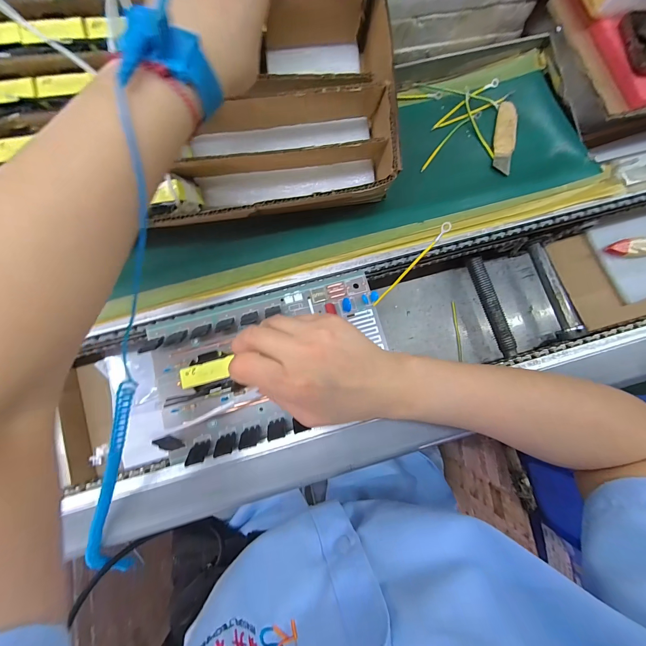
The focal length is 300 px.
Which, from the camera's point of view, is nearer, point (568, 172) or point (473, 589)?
point (473, 589)

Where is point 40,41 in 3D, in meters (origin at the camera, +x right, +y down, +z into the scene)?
(-0.214, -0.213, 0.229)

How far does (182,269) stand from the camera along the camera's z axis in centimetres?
27.9

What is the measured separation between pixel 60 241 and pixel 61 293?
0.86 inches

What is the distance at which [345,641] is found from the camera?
0.575ft

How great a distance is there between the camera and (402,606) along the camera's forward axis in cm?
17.5

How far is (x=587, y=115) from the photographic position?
41.8 centimetres

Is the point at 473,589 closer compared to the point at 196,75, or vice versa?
the point at 196,75

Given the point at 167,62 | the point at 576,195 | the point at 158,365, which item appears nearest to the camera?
the point at 167,62

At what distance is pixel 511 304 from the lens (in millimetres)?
425

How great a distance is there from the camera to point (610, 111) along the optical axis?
13.64 inches

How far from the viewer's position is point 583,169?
0.326m

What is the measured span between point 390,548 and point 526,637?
0.087 meters

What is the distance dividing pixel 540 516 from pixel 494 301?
35.3cm

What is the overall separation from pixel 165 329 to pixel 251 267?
105 mm

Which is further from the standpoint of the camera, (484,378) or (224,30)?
(484,378)

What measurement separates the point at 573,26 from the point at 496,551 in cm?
55.6

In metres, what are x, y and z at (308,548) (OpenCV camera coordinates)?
(-0.011, 0.172, 0.231)

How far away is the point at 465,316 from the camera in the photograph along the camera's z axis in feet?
1.358

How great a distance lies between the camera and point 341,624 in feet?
0.603

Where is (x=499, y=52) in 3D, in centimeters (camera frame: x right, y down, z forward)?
(20.9, -32.1, 35.9)

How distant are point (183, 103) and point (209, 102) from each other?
16mm

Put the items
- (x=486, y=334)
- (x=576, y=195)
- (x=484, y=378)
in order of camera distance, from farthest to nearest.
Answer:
(x=486, y=334)
(x=576, y=195)
(x=484, y=378)
